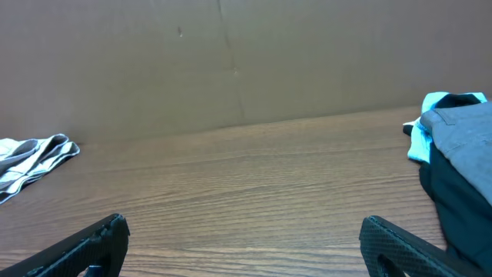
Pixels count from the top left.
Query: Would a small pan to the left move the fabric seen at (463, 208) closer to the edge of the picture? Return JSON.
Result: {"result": "yes"}
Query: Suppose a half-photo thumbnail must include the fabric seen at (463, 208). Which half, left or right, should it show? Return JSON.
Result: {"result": "right"}
